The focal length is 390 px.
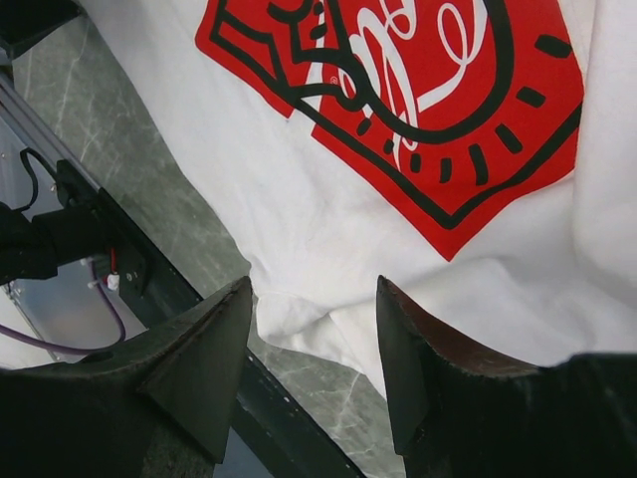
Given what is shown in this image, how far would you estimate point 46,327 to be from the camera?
79.0 cm

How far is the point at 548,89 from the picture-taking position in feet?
0.565

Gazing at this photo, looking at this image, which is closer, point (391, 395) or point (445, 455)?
point (445, 455)

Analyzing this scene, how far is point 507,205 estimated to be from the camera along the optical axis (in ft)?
0.641

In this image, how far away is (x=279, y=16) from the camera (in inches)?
9.55

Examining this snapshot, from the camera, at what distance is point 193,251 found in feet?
1.269

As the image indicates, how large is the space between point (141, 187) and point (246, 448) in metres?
0.311

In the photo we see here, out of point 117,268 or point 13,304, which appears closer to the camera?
point 117,268

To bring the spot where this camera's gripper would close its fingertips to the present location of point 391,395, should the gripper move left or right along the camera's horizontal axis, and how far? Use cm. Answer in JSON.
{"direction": "right", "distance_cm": 2.4}

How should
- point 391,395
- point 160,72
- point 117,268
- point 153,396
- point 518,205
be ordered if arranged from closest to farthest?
point 153,396 → point 391,395 → point 518,205 → point 160,72 → point 117,268

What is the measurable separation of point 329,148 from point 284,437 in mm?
295

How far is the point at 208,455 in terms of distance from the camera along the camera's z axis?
96 millimetres

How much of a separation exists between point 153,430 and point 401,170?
189 mm

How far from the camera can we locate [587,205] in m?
0.175

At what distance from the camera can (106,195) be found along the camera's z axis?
0.459 meters

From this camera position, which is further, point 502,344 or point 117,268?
point 117,268

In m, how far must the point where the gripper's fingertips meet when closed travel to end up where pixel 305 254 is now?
0.147

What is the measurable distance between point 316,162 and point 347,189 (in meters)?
0.030

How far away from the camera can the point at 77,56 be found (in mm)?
406

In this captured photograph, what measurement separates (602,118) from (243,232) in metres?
0.254

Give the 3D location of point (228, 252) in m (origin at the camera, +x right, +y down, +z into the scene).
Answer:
(-0.089, 0.014, 0.354)

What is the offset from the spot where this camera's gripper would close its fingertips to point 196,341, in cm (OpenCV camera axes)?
(-2.4, 0.5, -6.2)

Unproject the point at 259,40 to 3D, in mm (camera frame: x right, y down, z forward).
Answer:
(-44, -130, 258)

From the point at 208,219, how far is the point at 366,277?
0.169 meters

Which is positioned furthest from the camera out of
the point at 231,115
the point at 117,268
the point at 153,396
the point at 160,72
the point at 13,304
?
the point at 13,304

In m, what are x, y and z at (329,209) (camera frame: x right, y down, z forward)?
(0.002, -0.019, 0.269)

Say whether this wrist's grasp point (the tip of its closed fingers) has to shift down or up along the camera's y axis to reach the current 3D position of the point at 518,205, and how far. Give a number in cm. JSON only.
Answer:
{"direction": "up", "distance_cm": 3.4}
